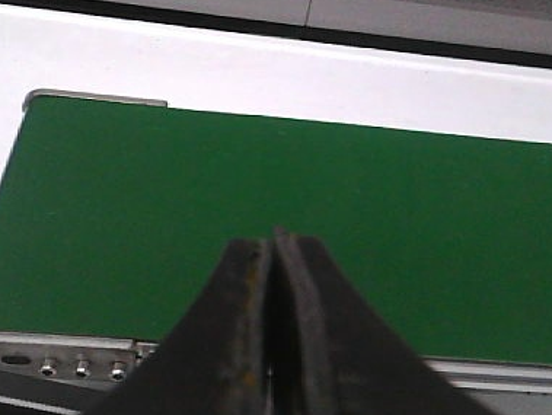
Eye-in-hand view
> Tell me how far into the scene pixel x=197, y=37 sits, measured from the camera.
0.580 m
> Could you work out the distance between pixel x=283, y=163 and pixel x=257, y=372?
0.318 m
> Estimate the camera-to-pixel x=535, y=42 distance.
0.608 m
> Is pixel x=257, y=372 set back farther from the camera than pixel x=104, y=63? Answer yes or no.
no
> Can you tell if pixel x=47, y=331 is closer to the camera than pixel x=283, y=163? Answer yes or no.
yes
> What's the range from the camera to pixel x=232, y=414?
0.067 m
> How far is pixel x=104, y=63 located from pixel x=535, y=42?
0.362 m
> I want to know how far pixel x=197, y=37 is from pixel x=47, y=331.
0.331 m
